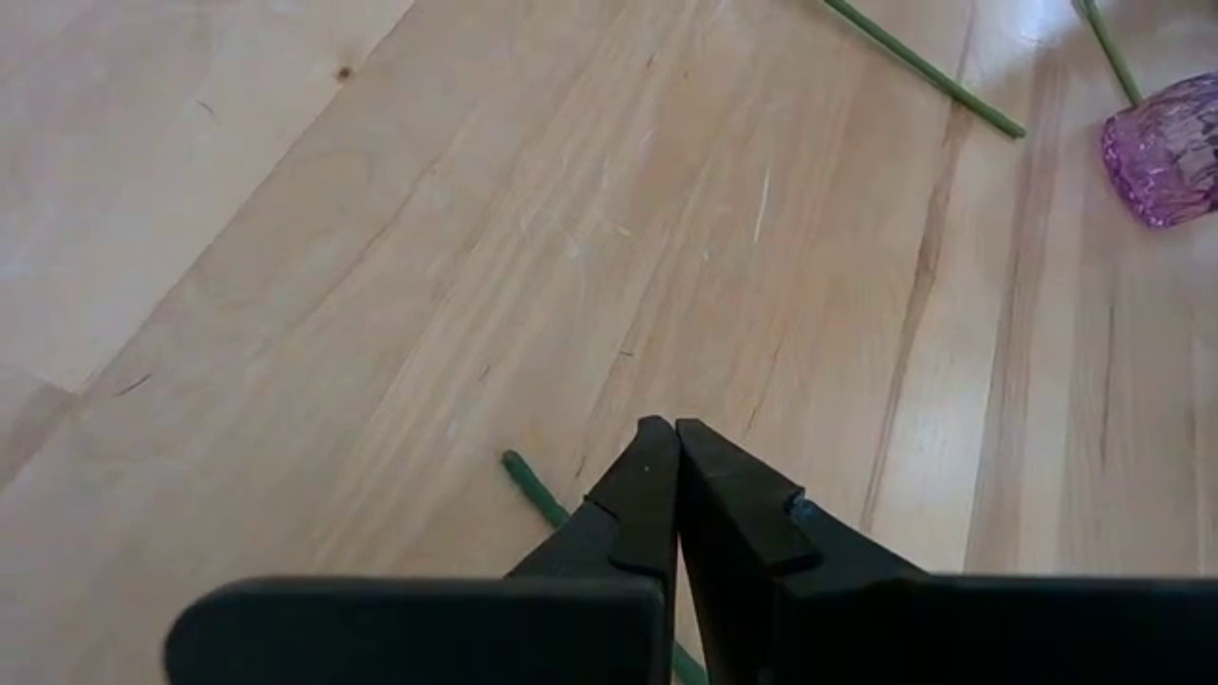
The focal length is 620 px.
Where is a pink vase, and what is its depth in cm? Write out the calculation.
Pixel: (1161, 136)
Edge pixels: (1159, 94), (1159, 227)
Apparent size = 227 - 94 = 133 px
Actual size ≈ 6.8 cm
Depth = focal length × actual size / apparent size = 620 × 6.8 / 133 = 31.7 cm
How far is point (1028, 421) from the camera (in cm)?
24.4
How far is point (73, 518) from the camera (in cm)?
11.1
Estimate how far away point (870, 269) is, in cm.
22.3
